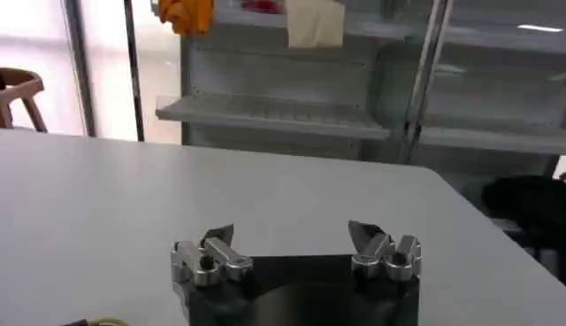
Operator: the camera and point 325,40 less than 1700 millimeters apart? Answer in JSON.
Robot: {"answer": true}
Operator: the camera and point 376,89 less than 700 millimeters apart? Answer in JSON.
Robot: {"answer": false}
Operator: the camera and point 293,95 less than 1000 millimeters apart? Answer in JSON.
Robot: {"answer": false}
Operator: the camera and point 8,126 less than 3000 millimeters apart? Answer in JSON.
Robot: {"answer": true}
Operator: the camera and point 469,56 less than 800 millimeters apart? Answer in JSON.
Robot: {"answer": false}
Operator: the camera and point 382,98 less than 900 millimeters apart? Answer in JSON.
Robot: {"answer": false}
